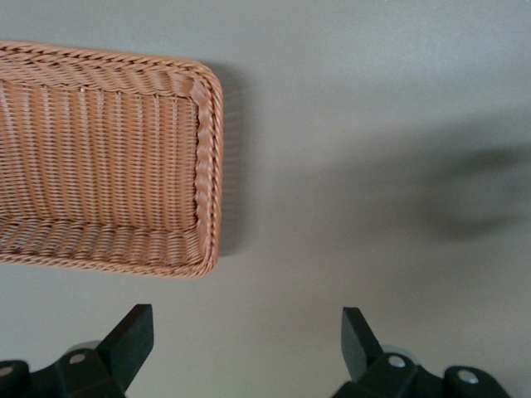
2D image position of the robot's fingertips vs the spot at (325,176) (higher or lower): Lower
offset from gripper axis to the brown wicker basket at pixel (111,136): Left by 7.1 inches; up by 4.8 inches
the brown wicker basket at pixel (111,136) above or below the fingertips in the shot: Above
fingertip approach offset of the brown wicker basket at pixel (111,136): 9.4 inches
